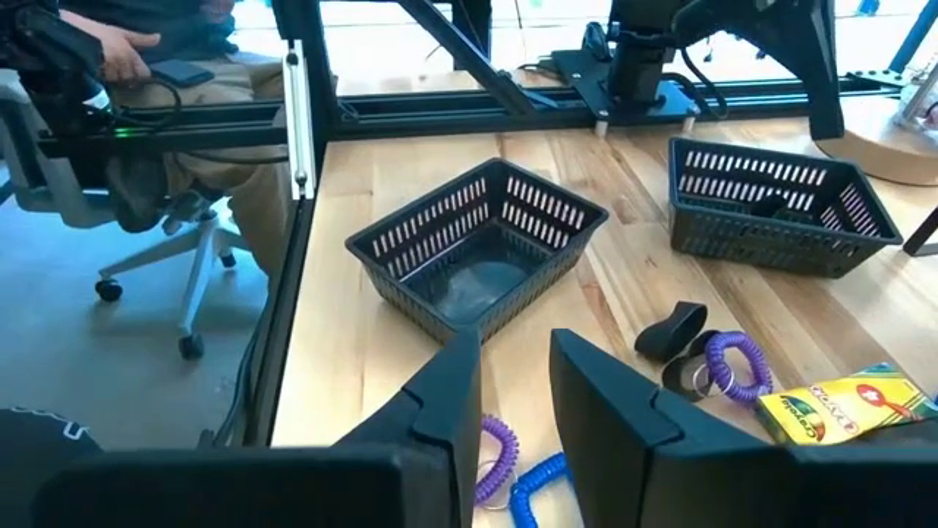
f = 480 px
Tell me whether the jaws would still fall short of the yellow Crayola packet once pushed 0.2 m along their axis.
(1) No
(2) Yes
(1)
If the hand keeps moving straight where it points, how far until the fingertips are level with the black basket near (x=466, y=254)?
(1) 0.51 m
(2) 0.14 m
(3) 0.27 m
(4) 0.96 m
(3)
To center the gripper on the yellow Crayola packet, go left or right?
(1) left
(2) right
(2)
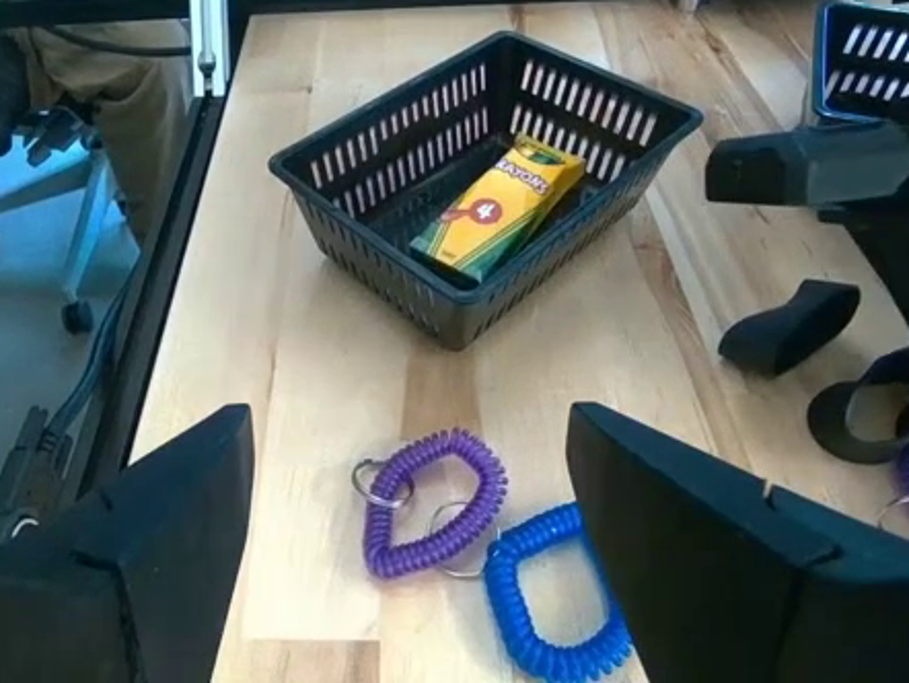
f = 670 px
Tell me whether the jaws would still fall short of the yellow Crayola packet near (x=504, y=202) once pushed 0.1 m along their axis.
(1) No
(2) Yes
(2)
If the hand keeps moving straight where it points, how far until the fingertips are level with the black basket near (x=381, y=169)?
(1) 0.23 m
(2) 2.12 m
(3) 1.00 m
(4) 0.48 m
(1)
To center the gripper on the yellow Crayola packet near (x=504, y=202), go left or right?
(1) right
(2) left
(1)
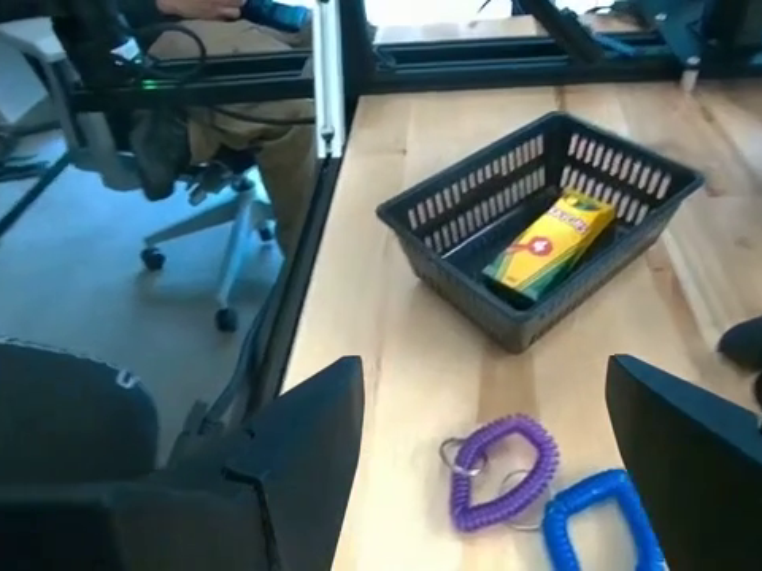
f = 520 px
Tell me whether the jaws would still fall short of the black basket near (x=459, y=216) once pushed 0.29 m along their axis.
(1) No
(2) Yes
(1)
If the hand keeps moving straight where it points, how far until the fingertips are level with the yellow Crayola packet near (x=537, y=260)?
(1) 0.19 m
(2) 0.11 m
(3) 0.06 m
(4) 0.03 m
(1)
To center the gripper on the yellow Crayola packet near (x=537, y=260), go left or right?
(1) left
(2) right
(2)
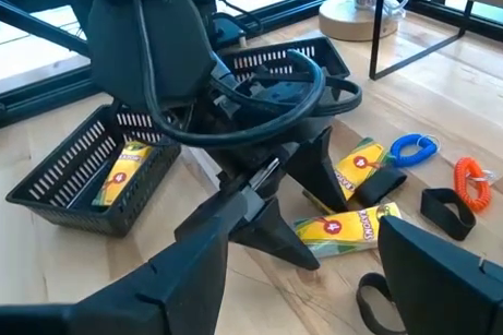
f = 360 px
Tell me whether the jaws would still fall short of the yellow crayon packet near (x=343, y=232) once pushed 0.4 m along their axis.
(1) Yes
(2) No
(2)
If the hand keeps moving straight where it points, how far until the fingertips are level with the orange coil?
(1) 0.11 m
(2) 0.24 m
(2)
To center the gripper on the orange coil, go left or right?
(1) right
(2) left
(1)
